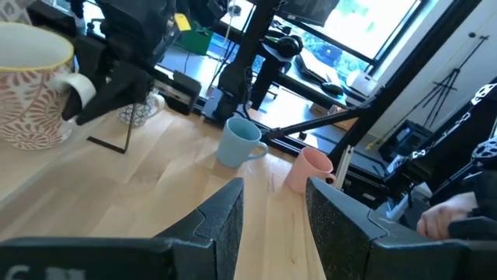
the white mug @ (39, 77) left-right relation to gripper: left
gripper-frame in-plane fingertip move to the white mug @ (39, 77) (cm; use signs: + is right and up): (-19.1, 3.5)
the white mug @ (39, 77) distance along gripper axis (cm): 12.1
